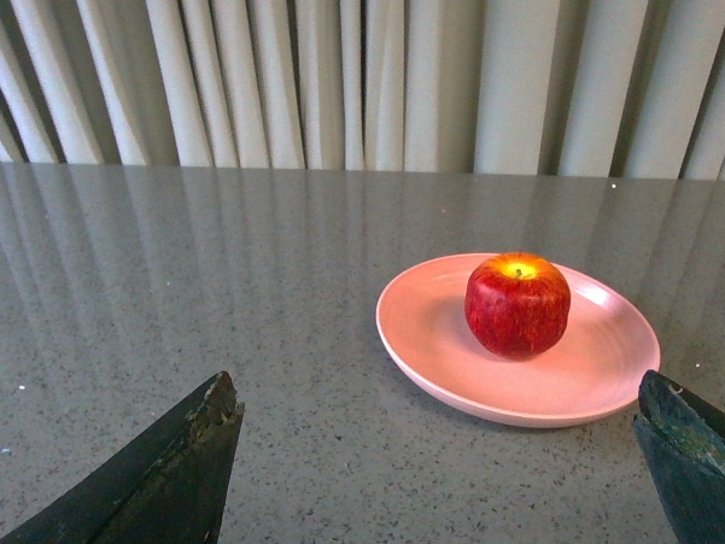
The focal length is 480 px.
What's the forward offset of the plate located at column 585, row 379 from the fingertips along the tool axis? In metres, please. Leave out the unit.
0.165

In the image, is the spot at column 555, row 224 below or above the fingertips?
above

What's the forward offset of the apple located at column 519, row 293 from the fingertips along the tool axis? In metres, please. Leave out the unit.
0.180

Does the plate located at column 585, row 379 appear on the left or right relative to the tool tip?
right

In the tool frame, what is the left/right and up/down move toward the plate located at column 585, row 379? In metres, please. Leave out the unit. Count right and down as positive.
[0.125, 0.150]

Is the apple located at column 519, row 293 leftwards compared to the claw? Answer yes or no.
no

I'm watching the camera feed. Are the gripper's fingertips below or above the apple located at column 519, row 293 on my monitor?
below

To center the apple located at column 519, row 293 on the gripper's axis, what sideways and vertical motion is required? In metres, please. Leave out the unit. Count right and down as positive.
[0.075, 0.091]

